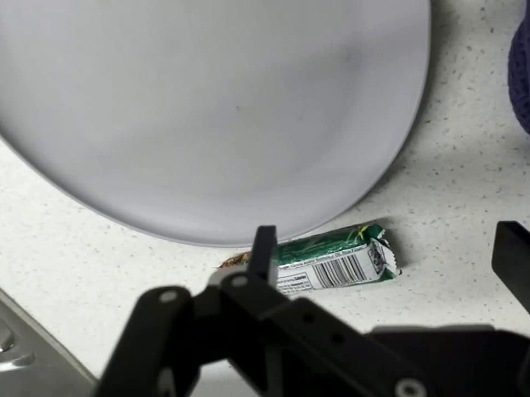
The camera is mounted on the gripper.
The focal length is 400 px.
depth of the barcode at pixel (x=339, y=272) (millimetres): 275
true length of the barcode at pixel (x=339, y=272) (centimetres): 3.1
